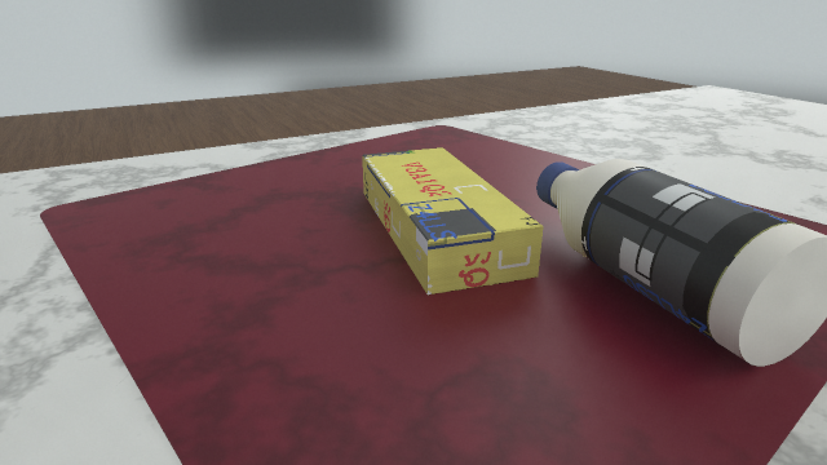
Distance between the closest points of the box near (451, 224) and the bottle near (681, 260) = 2.0 cm
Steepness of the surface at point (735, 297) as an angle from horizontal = 76 degrees
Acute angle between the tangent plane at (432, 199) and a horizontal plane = 0 degrees
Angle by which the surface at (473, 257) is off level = 90 degrees
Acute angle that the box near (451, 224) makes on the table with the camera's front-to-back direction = 17 degrees
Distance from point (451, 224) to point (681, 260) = 11.8 cm
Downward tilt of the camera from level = 25 degrees
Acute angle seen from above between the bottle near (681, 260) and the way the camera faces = 23 degrees
